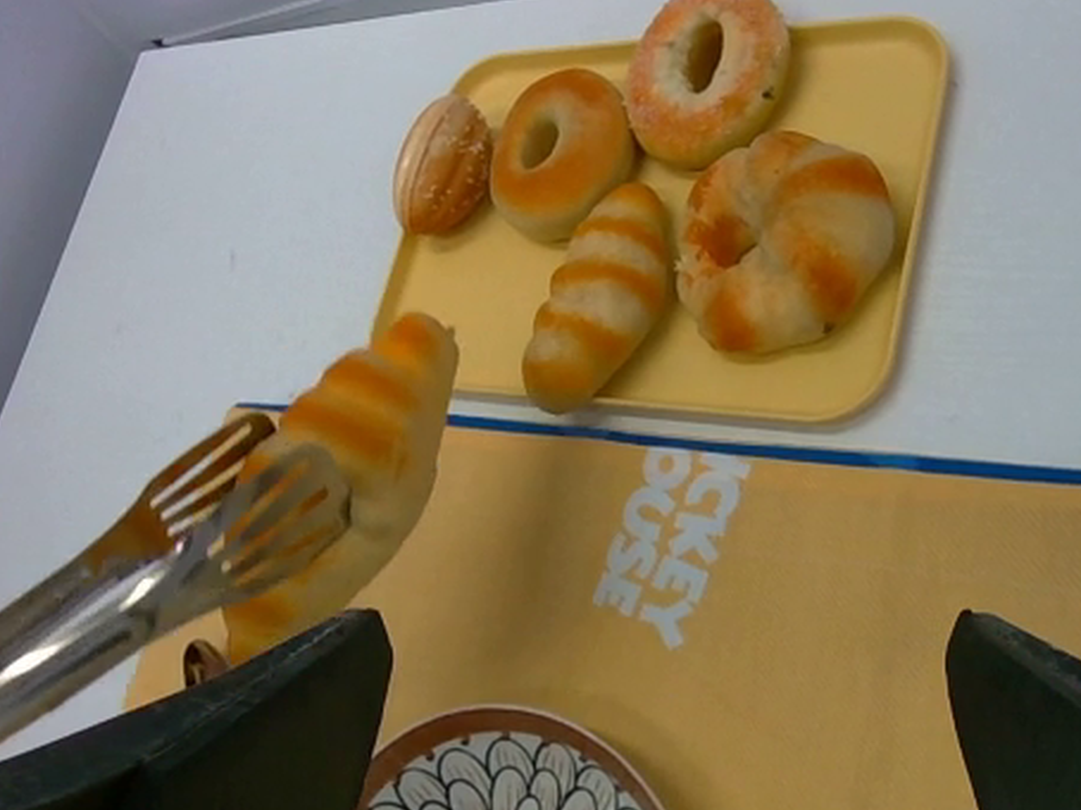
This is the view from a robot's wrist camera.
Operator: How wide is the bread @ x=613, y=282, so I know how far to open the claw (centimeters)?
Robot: 5.7 centimeters.
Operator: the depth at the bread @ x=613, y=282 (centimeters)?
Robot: 45.5 centimeters.
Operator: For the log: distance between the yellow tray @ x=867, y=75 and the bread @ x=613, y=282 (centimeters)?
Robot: 17.2 centimeters.
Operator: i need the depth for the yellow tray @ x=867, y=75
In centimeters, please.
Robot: 47.7 centimeters.
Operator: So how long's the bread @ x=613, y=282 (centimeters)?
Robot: 12.4 centimeters.
